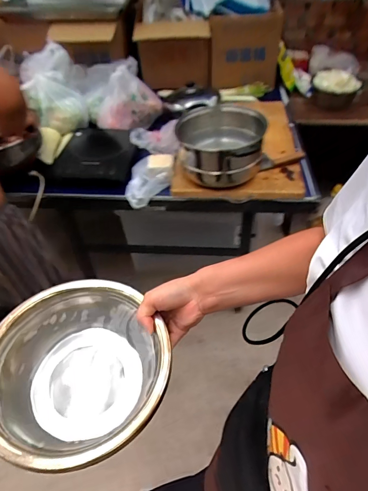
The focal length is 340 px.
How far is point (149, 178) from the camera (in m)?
1.086
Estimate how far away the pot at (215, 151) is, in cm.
111.3
